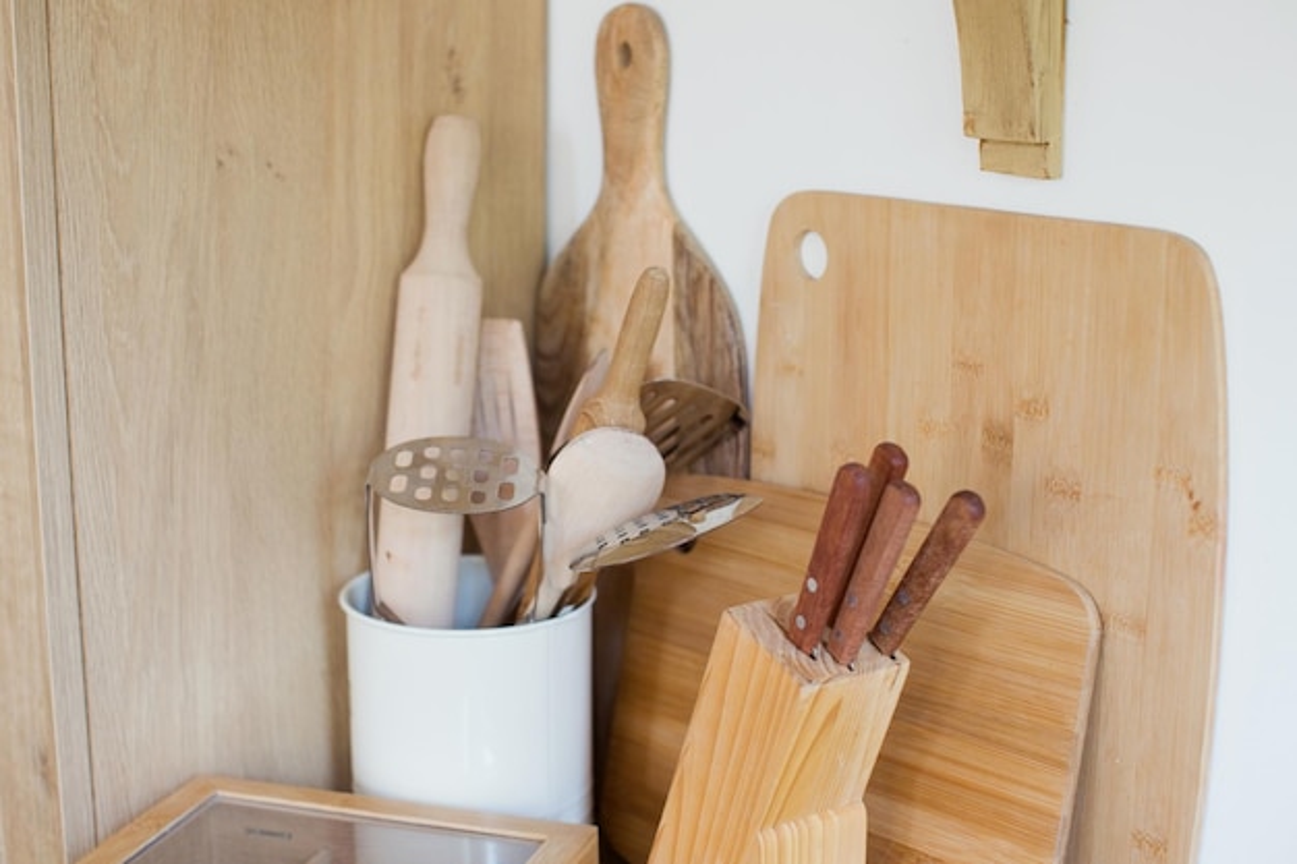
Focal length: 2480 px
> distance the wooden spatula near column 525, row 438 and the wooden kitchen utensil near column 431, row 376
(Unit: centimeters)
About 7.5cm apart.
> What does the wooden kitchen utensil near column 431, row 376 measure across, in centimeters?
That'd be about 4.2cm.
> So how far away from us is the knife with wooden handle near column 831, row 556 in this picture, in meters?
The camera is 1.100m from the knife with wooden handle near column 831, row 556.
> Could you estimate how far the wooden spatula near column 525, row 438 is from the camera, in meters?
The wooden spatula near column 525, row 438 sits about 1.362m away.
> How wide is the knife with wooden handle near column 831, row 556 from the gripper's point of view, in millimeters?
About 19mm.
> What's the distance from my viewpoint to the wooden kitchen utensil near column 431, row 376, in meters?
About 1.314m from the camera.
